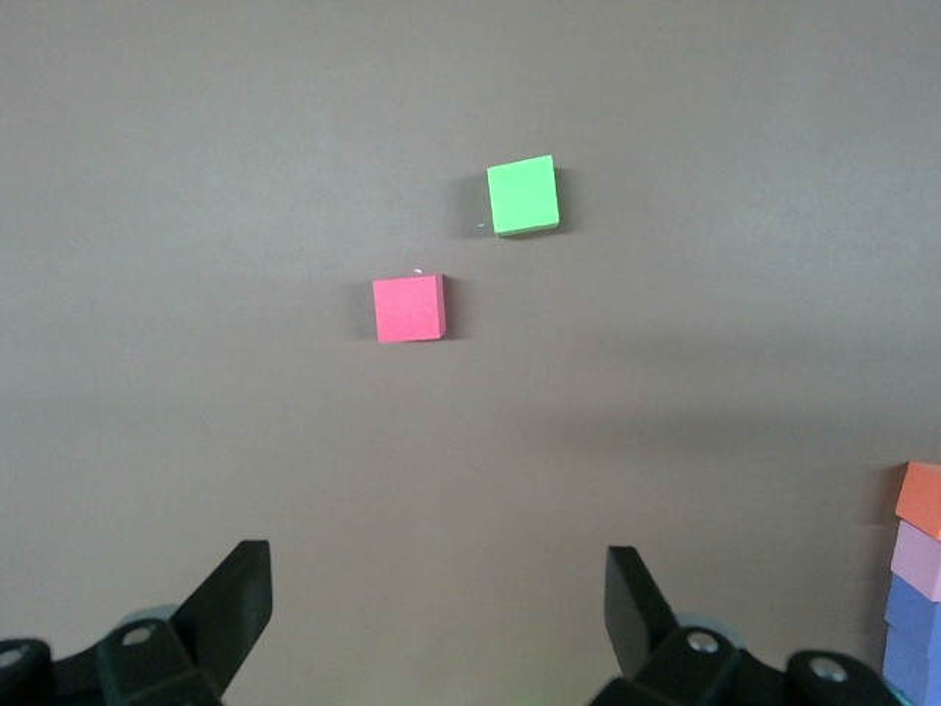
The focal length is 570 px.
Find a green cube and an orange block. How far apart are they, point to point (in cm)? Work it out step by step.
Green cube: at (524, 205), depth ≈ 51.6 cm
Orange block: at (919, 500), depth ≈ 57.4 cm
Offset across the image ≈ 49.6 cm
Depth offset = 57.4 - 51.6 = 5.8 cm
Straight-line distance = √(offset across the image² + depth offset²) = √(49.6² + 5.8²) = 49.9 cm
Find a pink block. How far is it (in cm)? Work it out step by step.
Position in the image: (409, 302)
Opposite edges: (376, 310), (443, 306)
Apparent span = √((443 - 376)² + (310 - 306)²) = 67 px
Physical span ≈ 6.4 cm
Depth = focal length × physical span / apparent span = 570 × 6.4 / 67 = 54.4 cm
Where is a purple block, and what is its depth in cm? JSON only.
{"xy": [913, 614], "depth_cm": 57.9}
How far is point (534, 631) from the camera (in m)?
0.650
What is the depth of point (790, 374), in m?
0.587
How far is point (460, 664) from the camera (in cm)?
66.2
